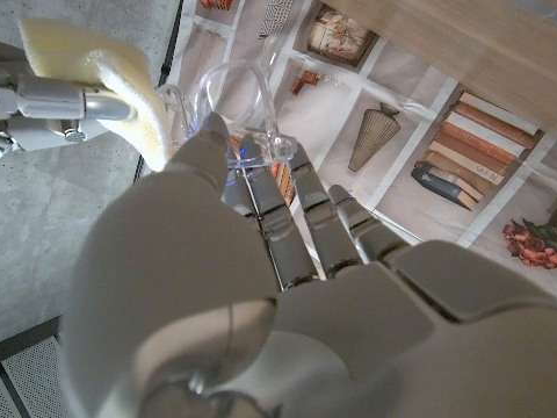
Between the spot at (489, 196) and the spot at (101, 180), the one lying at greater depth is the spot at (101, 180).
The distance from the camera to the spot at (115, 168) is 96.8cm.
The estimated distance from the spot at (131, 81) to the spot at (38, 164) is 87.0cm.
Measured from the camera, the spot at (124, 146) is 94.4cm away.
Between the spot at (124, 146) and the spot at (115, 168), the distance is 9.2cm.
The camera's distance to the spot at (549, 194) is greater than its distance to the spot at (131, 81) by 29.2cm.
